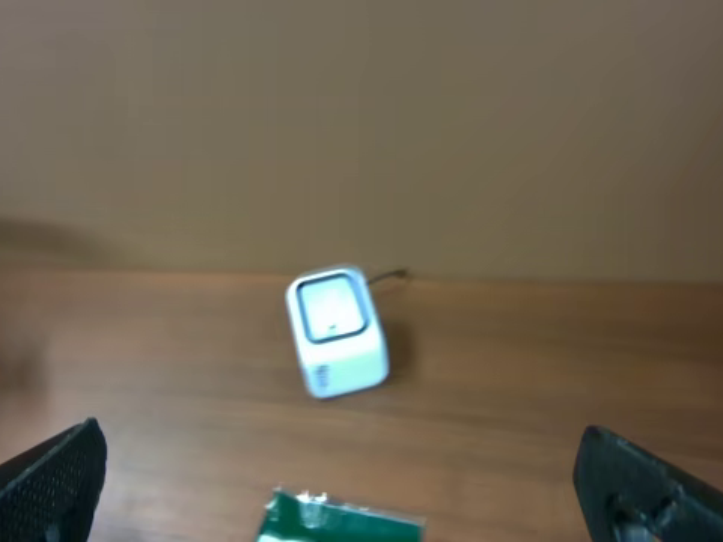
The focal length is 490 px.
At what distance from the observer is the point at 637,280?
0.634 m

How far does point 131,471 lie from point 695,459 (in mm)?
537

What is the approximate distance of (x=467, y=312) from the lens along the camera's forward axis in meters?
0.624

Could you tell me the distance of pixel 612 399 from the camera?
0.503 meters

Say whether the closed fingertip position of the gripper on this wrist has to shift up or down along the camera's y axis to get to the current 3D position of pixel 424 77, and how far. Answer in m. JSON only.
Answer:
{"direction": "up", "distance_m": 0.239}

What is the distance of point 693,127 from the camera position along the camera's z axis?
0.507 meters

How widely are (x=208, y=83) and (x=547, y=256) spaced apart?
468 millimetres

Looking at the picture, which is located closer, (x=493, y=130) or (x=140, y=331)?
(x=493, y=130)

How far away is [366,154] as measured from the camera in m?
0.586

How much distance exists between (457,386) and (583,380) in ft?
0.433

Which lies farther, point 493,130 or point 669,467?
point 493,130

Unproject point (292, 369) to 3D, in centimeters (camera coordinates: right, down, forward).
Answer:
(-8.2, 11.7, 57.7)

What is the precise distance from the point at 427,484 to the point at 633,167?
1.313 ft

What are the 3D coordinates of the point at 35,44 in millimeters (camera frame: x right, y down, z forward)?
(-392, -273, 564)

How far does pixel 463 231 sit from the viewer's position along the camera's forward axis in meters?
0.630

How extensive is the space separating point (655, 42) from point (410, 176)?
0.272 meters

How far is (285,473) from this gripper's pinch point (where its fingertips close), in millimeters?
417

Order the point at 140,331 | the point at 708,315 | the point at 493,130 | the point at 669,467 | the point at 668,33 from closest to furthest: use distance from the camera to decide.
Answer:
the point at 669,467 < the point at 668,33 < the point at 493,130 < the point at 708,315 < the point at 140,331

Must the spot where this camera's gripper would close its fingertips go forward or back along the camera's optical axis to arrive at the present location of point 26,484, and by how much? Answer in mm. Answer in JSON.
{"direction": "back", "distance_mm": 25}

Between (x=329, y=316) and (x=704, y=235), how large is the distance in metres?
0.445

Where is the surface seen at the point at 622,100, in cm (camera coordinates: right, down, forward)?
(26.4, -17.3, 50.2)

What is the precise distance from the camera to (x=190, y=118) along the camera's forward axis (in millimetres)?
593

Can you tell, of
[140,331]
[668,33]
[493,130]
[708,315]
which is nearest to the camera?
[668,33]

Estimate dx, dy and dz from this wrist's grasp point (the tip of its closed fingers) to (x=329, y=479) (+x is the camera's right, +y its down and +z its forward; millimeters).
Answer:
(-27, 164, 369)

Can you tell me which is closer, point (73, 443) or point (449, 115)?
point (73, 443)

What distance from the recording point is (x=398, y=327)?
614 millimetres

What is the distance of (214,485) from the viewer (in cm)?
47.0
